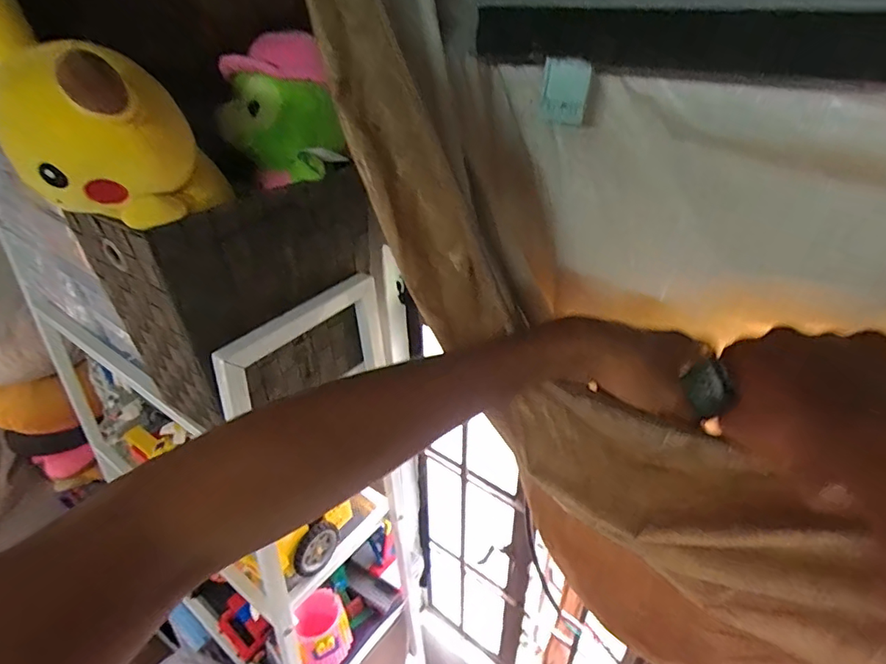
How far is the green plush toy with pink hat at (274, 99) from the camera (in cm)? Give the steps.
Endpoints: (258, 36), (299, 183)
True size ≈ 15.5 cm
Size in pixels = sqrt((299 - 258)^2 + (183 - 36)^2) = 153 px
Focal length ≈ 510 px
Depth = focal length * true size / size in pixels = 510 * 15.5 / 153 = 51.7 cm
